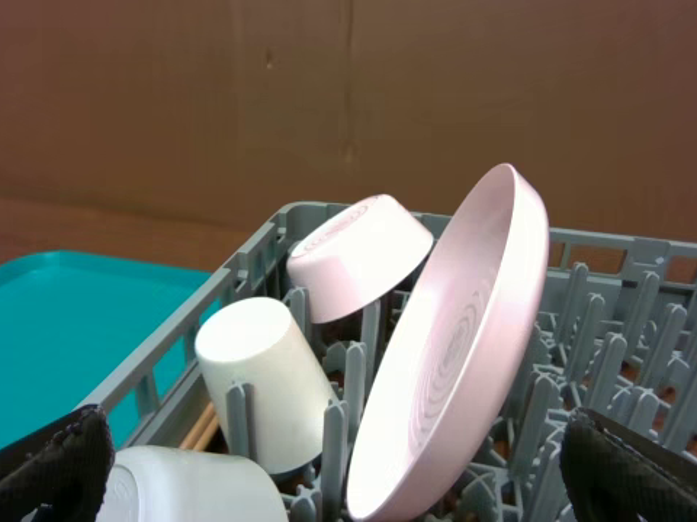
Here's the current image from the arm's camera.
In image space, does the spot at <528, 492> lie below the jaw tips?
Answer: yes
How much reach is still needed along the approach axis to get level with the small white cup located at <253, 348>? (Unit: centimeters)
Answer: 13.5
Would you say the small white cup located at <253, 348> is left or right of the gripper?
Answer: left
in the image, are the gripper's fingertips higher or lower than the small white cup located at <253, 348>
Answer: lower
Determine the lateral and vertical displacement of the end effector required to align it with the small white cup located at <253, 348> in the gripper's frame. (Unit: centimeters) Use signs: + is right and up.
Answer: [-4.4, -7.6]
